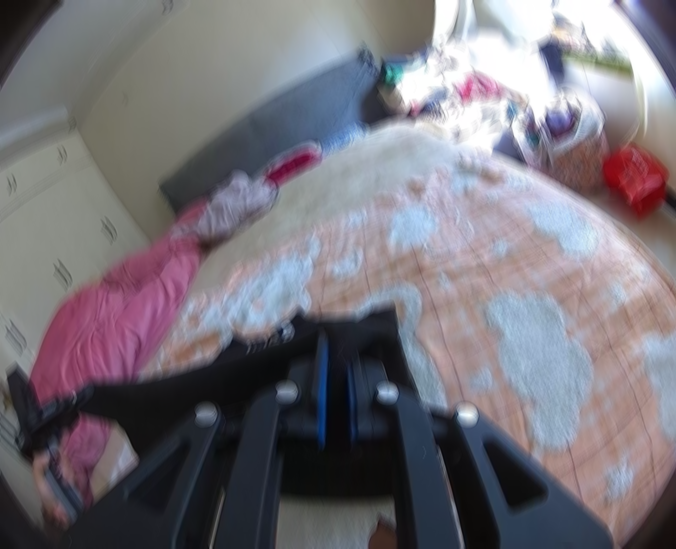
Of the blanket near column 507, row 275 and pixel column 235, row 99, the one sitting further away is pixel column 235, row 99.
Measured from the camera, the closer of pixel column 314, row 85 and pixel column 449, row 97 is pixel column 449, row 97.
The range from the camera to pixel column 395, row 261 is 16 inches.
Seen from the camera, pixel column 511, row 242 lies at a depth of 11 inches.
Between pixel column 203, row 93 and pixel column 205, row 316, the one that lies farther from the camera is pixel column 203, row 93.
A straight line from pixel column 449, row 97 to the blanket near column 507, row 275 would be 55 inches long.
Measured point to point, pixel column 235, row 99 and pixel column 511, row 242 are 93 inches apart.
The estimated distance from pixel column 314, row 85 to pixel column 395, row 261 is 75 inches.
